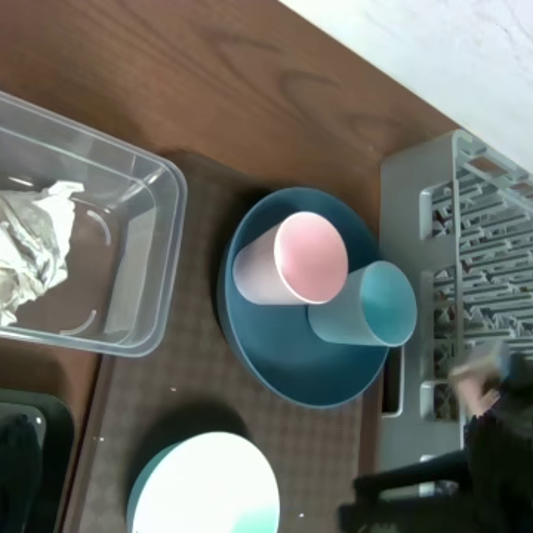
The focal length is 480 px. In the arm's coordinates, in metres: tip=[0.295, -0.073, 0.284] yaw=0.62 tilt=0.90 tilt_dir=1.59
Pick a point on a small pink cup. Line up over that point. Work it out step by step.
Small pink cup: at (292, 265)
Where the gripper would land: (1, 400)
Offset right in the picture ≈ 0.184 m
Offset up in the picture ≈ 0.105 m
Picture right, in the arm's axes = (cos(yaw), sin(yaw)) = (cos(0.62), sin(0.62)) = (0.814, 0.581)
Picture up, in the arm's axes = (-sin(yaw), cos(yaw)) = (-0.581, 0.814)
Move = offset right × picture right + offset up × picture up = 0.184 × (0.814, 0.581) + 0.105 × (-0.581, 0.814) = (0.089, 0.192) m
New position = tip + move = (0.295, -0.073) + (0.089, 0.192) = (0.384, 0.119) m
Distance to move = √(0.089² + 0.192²) = 0.212 m
Lined up before moving (within 0.02 m)? 0.212 ≥ 0.02, so no
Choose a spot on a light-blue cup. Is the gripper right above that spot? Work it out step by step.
Light-blue cup: at (367, 317)
Where the gripper would land: (1, 400)
Offset right in the picture ≈ 0.283 m
Offset up in the picture ≈ 0.073 m
Picture right, in the arm's axes = (cos(yaw), sin(yaw)) = (cos(0.62), sin(0.62)) = (0.814, 0.581)
Picture up, in the arm's axes = (-sin(yaw), cos(yaw)) = (-0.581, 0.814)
Move = offset right × picture right + offset up × picture up = 0.283 × (0.814, 0.581) + 0.073 × (-0.581, 0.814) = (0.188, 0.224) m
New position = tip + move = (0.295, -0.073) + (0.188, 0.224) = (0.483, 0.151) m
Distance to move = √(0.188² + 0.224²) = 0.292 m
Lined up (within 0.02 m)? 0.292 ≥ 0.02, so no
